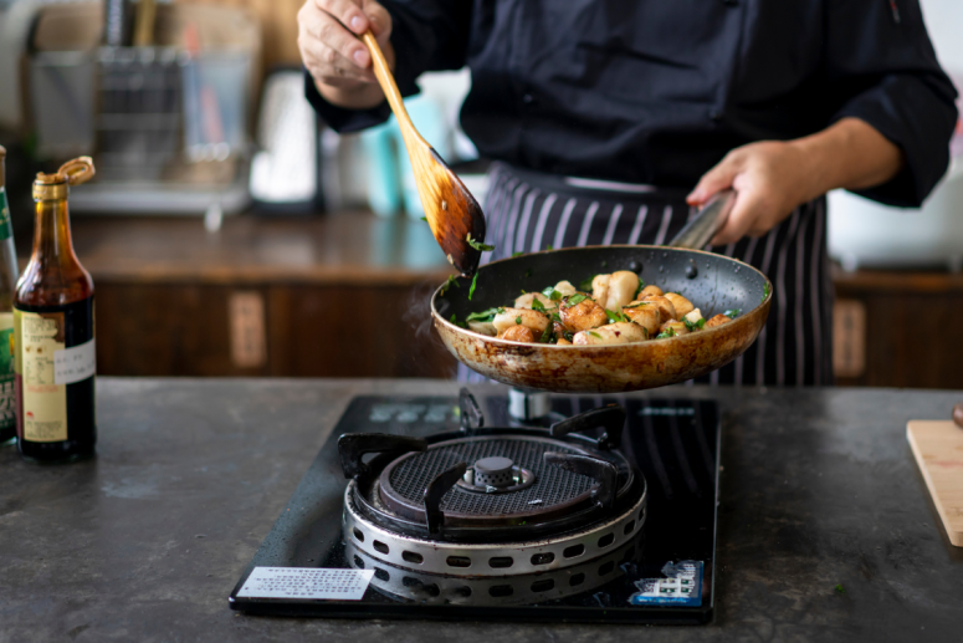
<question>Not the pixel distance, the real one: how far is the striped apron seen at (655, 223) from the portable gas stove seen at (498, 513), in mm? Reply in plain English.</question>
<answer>The vector from the striped apron seen at (655, 223) to the portable gas stove seen at (498, 513) has a length of 550 mm.</answer>
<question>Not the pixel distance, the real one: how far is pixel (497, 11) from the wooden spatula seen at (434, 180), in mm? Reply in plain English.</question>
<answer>The vector from pixel (497, 11) to the wooden spatula seen at (434, 180) has a length of 440 mm.</answer>
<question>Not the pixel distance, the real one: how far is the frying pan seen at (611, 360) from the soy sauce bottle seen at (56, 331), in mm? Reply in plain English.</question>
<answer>The vector from the frying pan seen at (611, 360) to the soy sauce bottle seen at (56, 331) has a length of 446 mm.</answer>
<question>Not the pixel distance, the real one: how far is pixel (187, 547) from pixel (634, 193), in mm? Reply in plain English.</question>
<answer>The vector from pixel (187, 547) to pixel (634, 193) has a length of 625 mm.</answer>
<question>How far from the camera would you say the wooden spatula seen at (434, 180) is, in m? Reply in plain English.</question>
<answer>The wooden spatula seen at (434, 180) sits 1.227 m from the camera.</answer>
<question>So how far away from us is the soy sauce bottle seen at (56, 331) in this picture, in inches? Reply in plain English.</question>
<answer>The soy sauce bottle seen at (56, 331) appears at a camera distance of 48.7 in.</answer>
